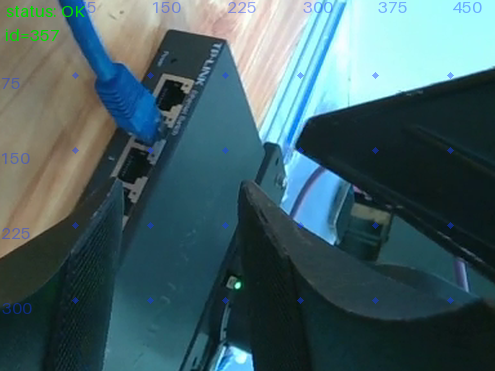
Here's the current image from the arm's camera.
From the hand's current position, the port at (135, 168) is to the left.
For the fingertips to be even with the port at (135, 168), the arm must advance 1.8 cm.
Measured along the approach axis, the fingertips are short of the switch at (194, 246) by 1.7 cm.
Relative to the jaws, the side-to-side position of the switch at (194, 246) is 0.6 cm right.
